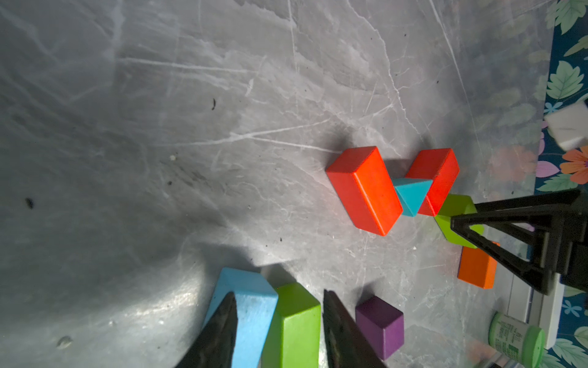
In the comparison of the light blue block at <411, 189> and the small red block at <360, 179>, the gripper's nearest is the small red block.
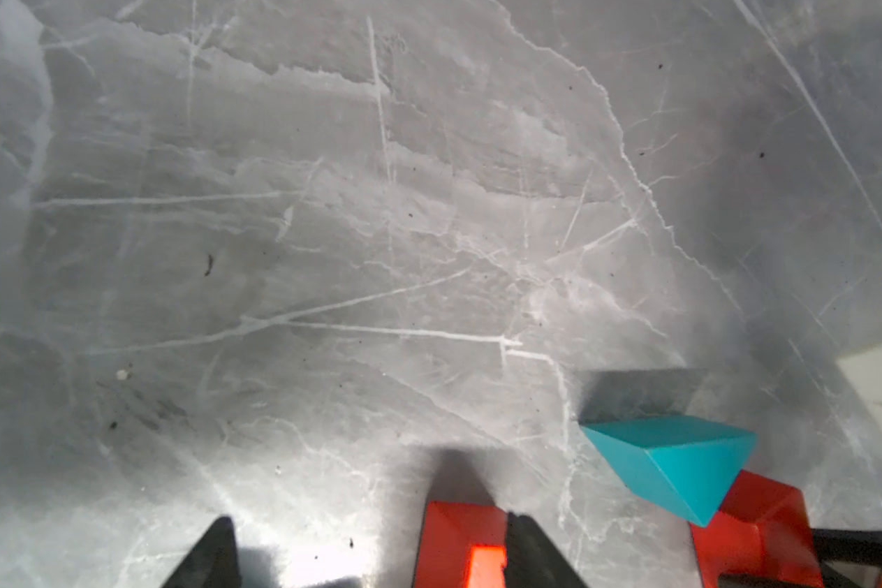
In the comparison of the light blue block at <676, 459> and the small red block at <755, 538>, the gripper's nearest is the light blue block.
